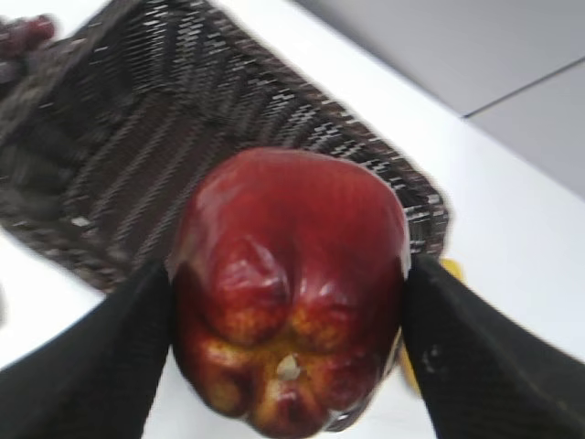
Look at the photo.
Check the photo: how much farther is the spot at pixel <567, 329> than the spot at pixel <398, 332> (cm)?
35.2

